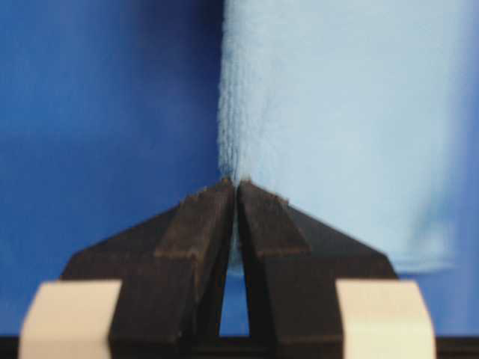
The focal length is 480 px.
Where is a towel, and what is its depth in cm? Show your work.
Location: (340, 111)
Endpoints: (218, 124), (460, 137)
Apparent size = sqrt((460 - 218)^2 + (137 - 124)^2) = 242 px
Real size ≈ 11.6 cm
Depth = focal length * real size / apparent size = 480 * 11.6 / 242 = 23.0 cm
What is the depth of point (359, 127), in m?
0.23
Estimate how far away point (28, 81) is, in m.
0.23
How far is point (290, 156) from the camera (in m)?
0.23
